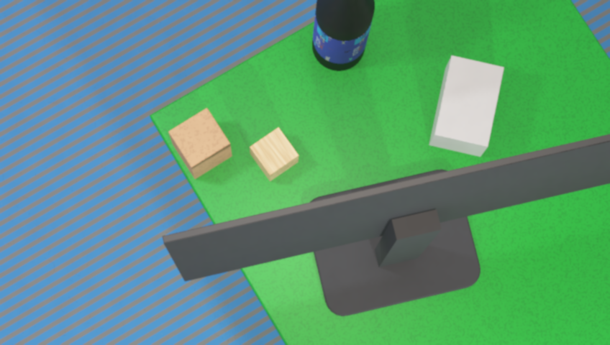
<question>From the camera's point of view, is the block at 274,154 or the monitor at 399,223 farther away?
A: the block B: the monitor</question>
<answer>A: the block</answer>
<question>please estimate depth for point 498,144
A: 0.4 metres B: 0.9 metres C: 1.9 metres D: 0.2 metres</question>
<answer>C: 1.9 metres</answer>
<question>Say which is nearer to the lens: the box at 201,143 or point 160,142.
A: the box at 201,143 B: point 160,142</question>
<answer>A: the box at 201,143</answer>
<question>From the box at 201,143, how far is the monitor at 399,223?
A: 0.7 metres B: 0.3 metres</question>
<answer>B: 0.3 metres</answer>
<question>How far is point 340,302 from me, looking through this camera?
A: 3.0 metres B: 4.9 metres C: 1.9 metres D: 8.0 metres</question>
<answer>C: 1.9 metres</answer>
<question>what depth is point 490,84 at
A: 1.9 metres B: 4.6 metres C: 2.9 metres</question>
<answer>A: 1.9 metres</answer>
